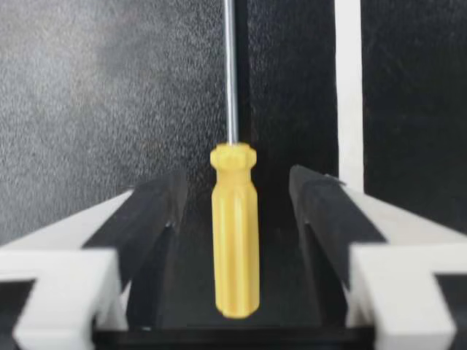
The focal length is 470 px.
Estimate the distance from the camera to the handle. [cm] 16.9 centimetres
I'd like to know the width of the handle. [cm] 1.7 centimetres
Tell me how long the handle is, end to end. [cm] 6.4 centimetres
